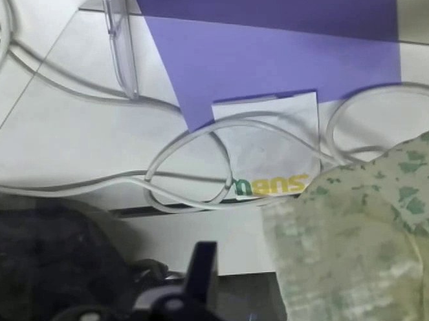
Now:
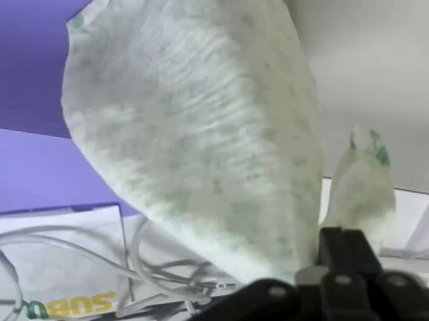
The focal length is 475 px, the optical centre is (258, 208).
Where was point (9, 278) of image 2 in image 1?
[222, 159]
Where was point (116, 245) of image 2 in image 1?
[311, 130]
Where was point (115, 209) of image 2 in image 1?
[313, 95]
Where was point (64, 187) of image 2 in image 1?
[270, 76]
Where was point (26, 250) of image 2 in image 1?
[237, 134]
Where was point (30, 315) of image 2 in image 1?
[237, 192]
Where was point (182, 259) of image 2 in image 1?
[370, 146]
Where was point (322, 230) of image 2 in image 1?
moved
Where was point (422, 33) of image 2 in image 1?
out of view
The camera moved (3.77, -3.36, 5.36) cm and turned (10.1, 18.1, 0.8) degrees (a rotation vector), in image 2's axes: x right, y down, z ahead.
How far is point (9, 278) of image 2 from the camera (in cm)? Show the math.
In image 1: (222, 159)
Lens distortion: small
Without the rotation = (222, 159) rotated by (-10.1, -18.1, -0.8) degrees = (62, 245)
Parallax in x = 62 − 9 = 53 px
Pixels from centre = 62 − 258 = -196 px
Depth = (focal length × move right − pixels from centre × move ahead) / parallax = (475 × 3.77 − (-196) × 5.36) / 53 = (1790.75 − (-1050.56)) / 53 = 2841.31 / 53 = 53.6 cm
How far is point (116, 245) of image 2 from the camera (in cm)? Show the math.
In image 1: (311, 130)
Lens distortion: small
Without the rotation = (311, 130) rotated by (-10.1, -18.1, -0.8) degrees = (159, 215)
Parallax in x = 159 − 116 = 43 px
Pixels from centre = 159 − 258 = -99 px
Depth = (focal length × move right − pixels from centre × move ahead) / parallax = (475 × 3.77 − (-99) × 5.36) / 43 = (1790.75 − (-530.64)) / 43 = 2321.39 / 43 = 54.0 cm
